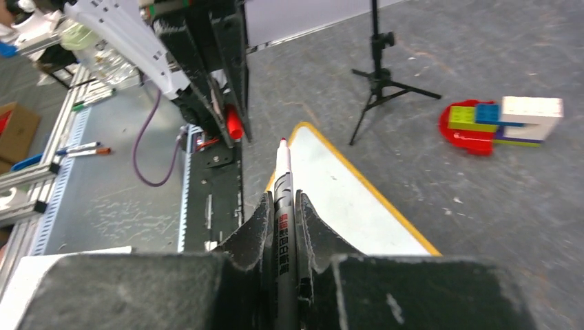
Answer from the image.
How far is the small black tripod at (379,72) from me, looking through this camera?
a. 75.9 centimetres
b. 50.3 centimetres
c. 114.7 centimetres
b
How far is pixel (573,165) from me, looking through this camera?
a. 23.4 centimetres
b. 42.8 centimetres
b
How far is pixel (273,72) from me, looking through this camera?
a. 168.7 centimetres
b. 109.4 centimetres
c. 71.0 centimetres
c
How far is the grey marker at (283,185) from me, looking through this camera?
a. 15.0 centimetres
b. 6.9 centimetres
a
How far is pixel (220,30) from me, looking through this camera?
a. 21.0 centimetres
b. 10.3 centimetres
a
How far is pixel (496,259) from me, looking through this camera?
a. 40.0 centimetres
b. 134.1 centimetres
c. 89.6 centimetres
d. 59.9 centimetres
a
